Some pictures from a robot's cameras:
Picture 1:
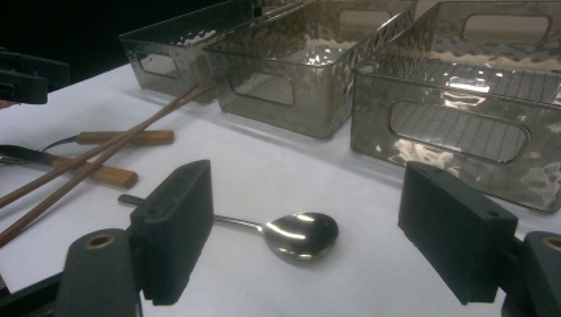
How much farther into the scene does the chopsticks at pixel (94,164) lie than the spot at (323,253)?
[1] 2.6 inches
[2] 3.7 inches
2

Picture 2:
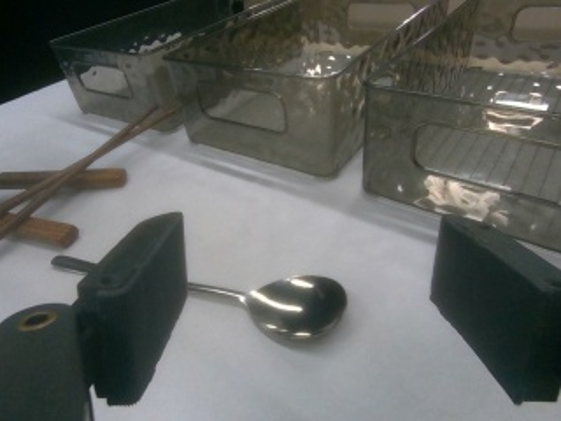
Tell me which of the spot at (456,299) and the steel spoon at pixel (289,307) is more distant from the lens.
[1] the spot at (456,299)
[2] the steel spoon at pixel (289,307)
2

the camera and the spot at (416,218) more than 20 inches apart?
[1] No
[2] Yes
1

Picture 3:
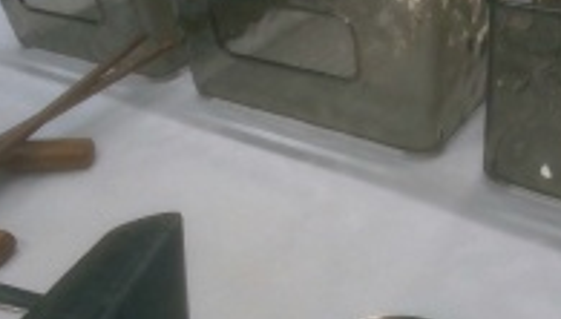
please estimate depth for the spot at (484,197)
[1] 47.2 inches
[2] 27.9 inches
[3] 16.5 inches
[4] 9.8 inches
4

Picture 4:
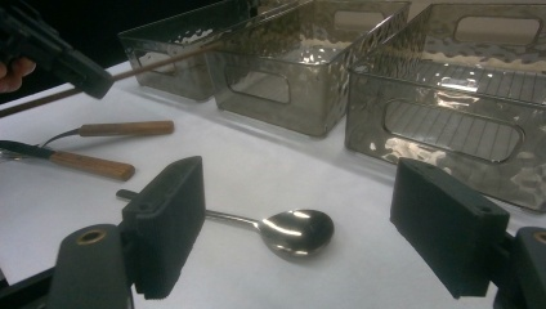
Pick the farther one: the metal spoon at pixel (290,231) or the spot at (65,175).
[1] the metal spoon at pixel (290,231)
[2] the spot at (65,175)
2

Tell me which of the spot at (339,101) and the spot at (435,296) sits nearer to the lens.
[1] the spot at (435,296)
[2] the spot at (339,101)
1

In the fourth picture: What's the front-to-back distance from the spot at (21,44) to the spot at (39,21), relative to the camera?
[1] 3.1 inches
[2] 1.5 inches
2

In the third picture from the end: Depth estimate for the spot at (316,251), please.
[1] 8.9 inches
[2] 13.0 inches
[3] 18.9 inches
1

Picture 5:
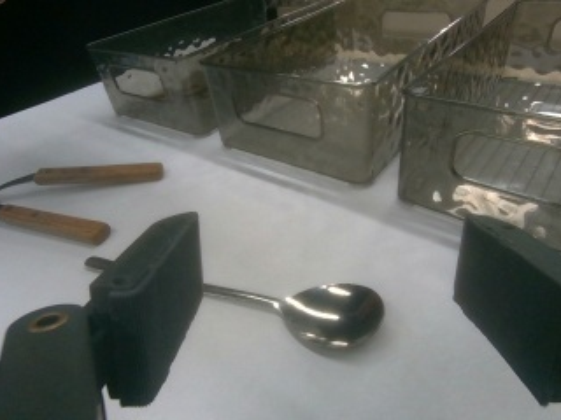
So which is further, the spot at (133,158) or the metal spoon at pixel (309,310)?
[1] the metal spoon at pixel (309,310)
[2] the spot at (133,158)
2

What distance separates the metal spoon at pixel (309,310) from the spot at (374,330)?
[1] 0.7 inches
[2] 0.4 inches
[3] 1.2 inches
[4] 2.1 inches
3

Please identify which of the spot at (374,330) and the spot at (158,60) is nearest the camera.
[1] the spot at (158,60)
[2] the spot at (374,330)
2

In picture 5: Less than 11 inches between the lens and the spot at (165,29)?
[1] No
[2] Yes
1

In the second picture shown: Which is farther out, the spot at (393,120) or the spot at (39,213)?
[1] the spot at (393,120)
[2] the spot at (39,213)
2

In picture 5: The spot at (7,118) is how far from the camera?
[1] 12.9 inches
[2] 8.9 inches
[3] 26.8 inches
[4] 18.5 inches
4

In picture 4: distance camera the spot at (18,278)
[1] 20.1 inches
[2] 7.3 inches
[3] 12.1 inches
2

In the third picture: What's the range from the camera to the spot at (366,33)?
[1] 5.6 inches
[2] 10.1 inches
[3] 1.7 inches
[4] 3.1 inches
2

